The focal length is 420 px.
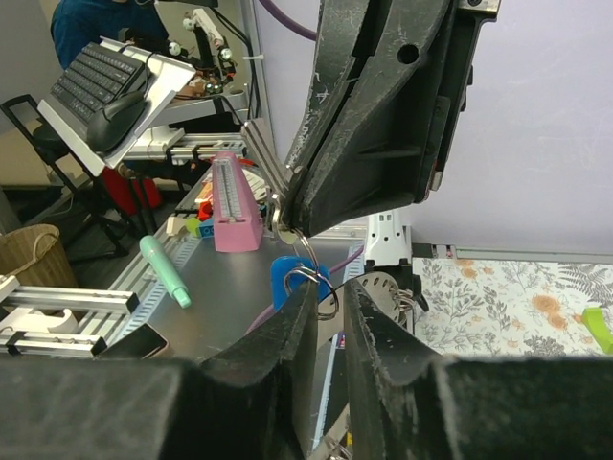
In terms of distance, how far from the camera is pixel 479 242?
89.9 centimetres

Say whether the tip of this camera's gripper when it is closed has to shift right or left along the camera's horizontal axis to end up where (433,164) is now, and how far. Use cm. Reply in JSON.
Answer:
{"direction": "right", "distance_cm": 4.9}

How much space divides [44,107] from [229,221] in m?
0.407

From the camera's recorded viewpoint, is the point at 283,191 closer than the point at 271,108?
Yes

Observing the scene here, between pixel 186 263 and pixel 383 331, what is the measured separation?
0.838m

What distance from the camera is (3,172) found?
2700 millimetres

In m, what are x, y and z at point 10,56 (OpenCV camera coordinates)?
(-1.431, -0.841, 2.089)

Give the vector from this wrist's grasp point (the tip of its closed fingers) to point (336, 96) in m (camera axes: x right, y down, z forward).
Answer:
(0.003, -0.069, 0.004)

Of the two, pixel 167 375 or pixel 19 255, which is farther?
pixel 19 255

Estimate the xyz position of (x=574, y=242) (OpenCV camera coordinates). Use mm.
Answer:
(577, 28, 852)

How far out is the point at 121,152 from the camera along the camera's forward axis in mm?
563

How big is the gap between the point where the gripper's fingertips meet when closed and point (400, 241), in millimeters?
440

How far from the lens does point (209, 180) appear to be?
1.170 meters

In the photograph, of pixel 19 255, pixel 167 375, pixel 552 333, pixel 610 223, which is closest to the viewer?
pixel 167 375

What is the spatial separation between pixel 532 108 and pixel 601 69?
119mm

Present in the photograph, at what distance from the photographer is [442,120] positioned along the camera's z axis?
178 millimetres

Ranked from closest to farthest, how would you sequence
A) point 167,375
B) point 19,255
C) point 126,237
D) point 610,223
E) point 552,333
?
point 167,375
point 552,333
point 610,223
point 19,255
point 126,237

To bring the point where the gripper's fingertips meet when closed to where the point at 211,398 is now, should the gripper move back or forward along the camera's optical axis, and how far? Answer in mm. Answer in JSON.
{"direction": "back", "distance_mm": 111}

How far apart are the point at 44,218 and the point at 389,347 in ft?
9.080

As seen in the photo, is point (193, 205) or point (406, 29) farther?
point (193, 205)

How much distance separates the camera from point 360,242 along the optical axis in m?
0.889

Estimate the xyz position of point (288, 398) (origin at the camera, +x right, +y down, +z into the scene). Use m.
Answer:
(-0.003, 0.027, 0.066)

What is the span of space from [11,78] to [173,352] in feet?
6.818

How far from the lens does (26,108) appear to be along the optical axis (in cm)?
215.8

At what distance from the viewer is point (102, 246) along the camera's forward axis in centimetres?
248.6

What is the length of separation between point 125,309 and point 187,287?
0.367 ft

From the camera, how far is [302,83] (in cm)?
77.8
